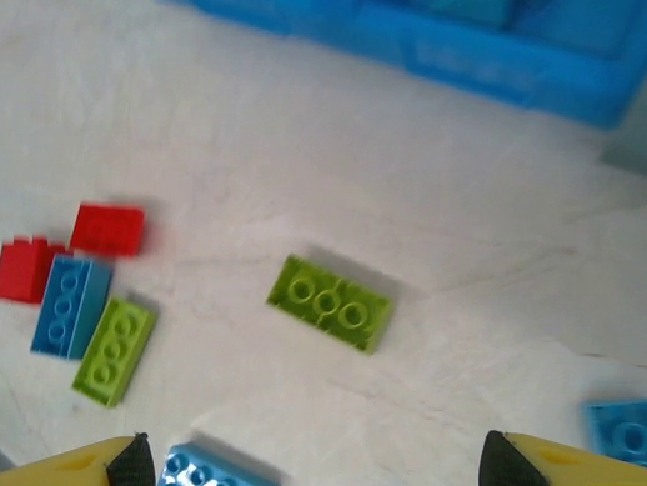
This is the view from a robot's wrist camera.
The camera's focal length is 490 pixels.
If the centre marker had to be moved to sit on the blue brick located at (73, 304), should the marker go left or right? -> left
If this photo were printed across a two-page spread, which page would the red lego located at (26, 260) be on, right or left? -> left
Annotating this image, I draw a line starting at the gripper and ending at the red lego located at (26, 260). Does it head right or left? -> left
